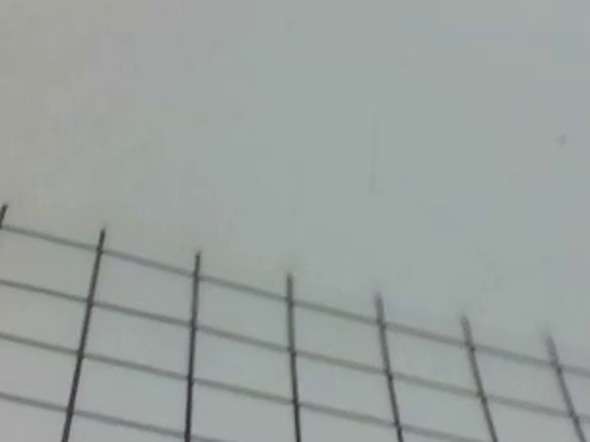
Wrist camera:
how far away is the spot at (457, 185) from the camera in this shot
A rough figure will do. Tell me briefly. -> The camera depth at the spot at (457, 185) is 0.60 m.
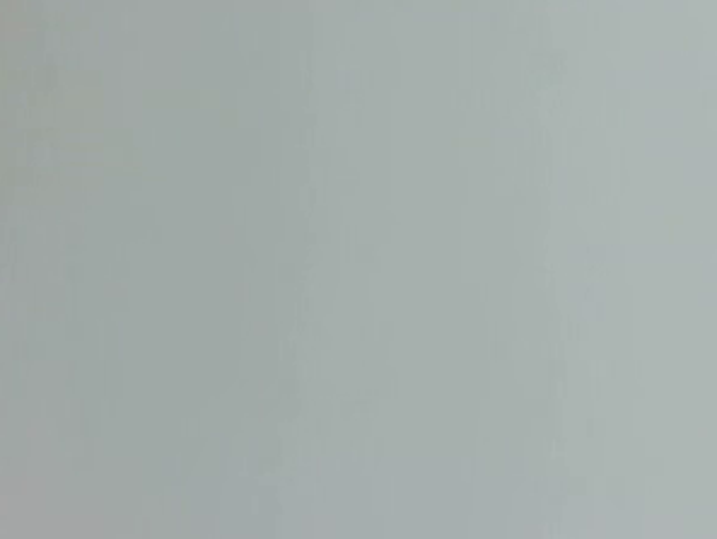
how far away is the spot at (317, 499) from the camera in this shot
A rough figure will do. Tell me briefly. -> The camera depth at the spot at (317, 499) is 0.48 m.
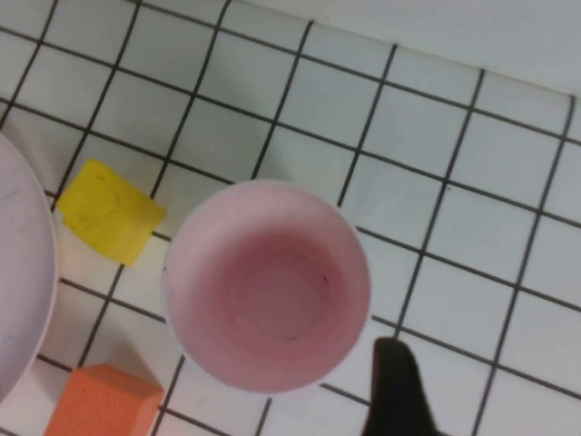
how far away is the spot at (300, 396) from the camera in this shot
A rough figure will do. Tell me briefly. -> The camera depth at the spot at (300, 396) is 0.31 m.
